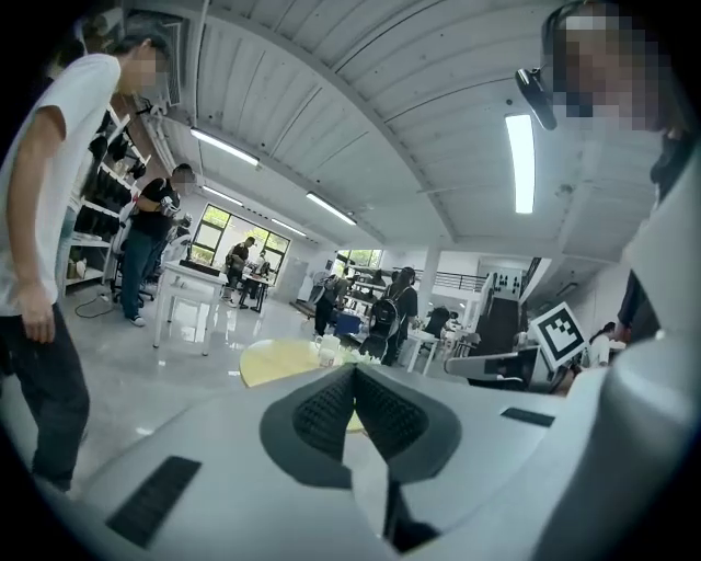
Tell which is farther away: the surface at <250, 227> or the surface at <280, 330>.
The surface at <250, 227>.
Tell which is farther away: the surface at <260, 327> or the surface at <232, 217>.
The surface at <232, 217>.
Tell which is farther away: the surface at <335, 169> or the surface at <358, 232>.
The surface at <358, 232>.
